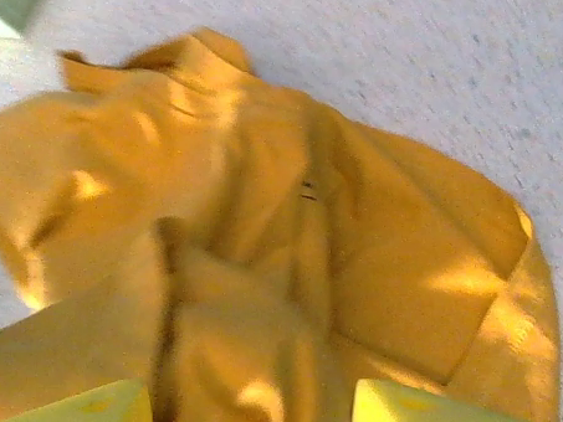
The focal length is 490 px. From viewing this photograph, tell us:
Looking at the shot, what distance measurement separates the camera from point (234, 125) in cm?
26.3

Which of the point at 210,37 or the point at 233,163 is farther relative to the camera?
the point at 210,37

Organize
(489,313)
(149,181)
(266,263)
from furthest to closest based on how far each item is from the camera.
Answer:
(149,181), (489,313), (266,263)

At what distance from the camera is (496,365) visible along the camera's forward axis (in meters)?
0.258

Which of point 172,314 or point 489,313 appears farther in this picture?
point 489,313

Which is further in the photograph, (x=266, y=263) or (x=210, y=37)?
(x=210, y=37)

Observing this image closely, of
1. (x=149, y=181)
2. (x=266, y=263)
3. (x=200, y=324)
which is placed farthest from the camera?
(x=149, y=181)

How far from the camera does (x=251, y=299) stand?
0.579ft

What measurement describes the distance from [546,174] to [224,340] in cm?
22.6

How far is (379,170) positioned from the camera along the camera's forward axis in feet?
0.997

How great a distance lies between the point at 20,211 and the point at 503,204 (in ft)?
0.973

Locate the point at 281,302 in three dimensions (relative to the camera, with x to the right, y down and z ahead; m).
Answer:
(0.000, 0.034, 0.179)

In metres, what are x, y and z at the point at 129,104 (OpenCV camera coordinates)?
(-0.097, -0.068, 0.305)

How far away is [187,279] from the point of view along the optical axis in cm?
17.8

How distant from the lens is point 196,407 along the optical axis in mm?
144

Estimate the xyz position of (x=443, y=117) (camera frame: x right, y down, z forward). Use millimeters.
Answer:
(102, -59, 319)

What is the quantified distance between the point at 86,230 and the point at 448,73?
0.837ft

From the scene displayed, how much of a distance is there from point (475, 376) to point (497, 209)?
93 millimetres

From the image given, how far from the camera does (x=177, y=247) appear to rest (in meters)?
0.192

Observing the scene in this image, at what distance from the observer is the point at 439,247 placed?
286 mm

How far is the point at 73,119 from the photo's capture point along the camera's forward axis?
0.312 meters

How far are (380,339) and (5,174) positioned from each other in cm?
26.6

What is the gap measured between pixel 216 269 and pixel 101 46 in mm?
333
